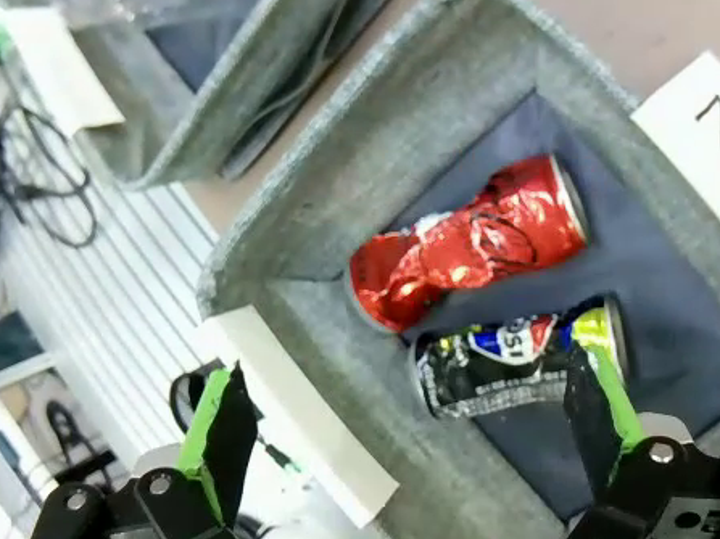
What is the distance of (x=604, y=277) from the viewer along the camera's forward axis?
29.4 centimetres

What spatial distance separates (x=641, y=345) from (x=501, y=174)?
0.398 feet

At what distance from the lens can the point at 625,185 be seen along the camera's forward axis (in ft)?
0.919

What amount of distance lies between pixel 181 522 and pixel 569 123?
26.9 cm

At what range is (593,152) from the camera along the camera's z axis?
285 millimetres

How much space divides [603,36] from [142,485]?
0.293 m

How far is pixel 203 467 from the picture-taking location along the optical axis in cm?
10.8

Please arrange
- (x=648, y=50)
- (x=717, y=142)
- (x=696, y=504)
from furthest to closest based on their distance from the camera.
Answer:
(x=648, y=50)
(x=717, y=142)
(x=696, y=504)

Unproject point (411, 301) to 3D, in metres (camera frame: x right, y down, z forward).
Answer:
(0.029, 0.018, 0.325)

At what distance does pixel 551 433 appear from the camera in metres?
0.316

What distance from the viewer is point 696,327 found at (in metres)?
0.276

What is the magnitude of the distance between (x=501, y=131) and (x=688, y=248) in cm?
11.8

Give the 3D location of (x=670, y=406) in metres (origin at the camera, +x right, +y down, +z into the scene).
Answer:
(0.172, 0.079, 0.289)

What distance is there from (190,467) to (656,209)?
10.18 inches

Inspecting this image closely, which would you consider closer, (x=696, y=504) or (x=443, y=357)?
(x=696, y=504)

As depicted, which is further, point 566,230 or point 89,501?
point 566,230

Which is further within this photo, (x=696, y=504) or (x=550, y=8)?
(x=550, y=8)

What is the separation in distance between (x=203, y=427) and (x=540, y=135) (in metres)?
0.242

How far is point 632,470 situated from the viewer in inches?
3.58

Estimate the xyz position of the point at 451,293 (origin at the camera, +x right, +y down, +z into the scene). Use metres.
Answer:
(0.052, 0.014, 0.333)

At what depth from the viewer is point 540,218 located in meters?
0.286

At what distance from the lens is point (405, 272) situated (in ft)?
1.057

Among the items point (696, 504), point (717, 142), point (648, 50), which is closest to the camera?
point (696, 504)
